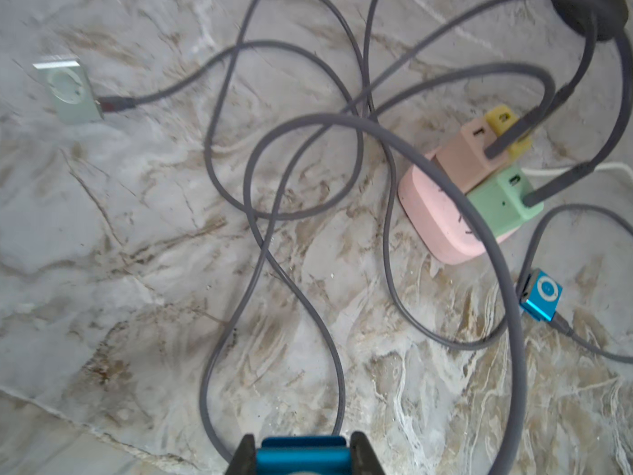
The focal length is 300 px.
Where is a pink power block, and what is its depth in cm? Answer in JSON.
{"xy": [441, 227], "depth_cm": 26.1}
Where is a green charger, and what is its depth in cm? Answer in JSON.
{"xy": [495, 197], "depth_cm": 23.1}
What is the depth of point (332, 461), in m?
0.081
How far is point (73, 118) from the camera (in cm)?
24.8
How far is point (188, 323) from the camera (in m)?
0.231
